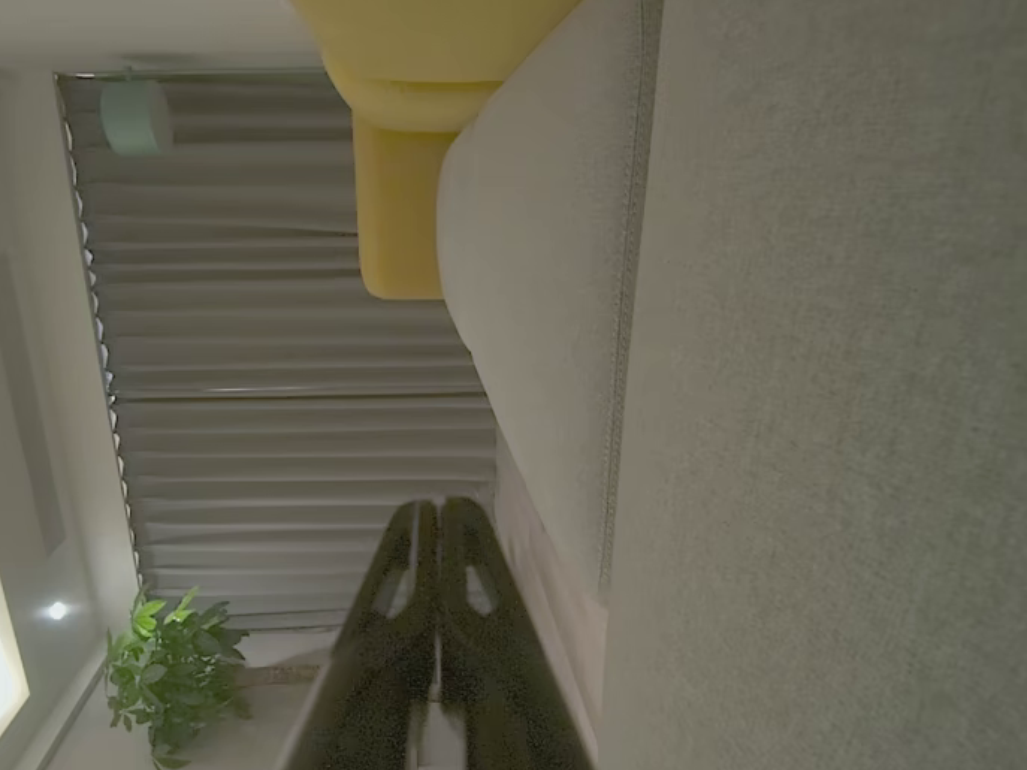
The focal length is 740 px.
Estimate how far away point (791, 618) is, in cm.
22.2
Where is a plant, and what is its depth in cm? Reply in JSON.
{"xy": [169, 673], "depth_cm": 338.8}
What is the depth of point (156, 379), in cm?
386.3
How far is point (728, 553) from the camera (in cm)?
26.3
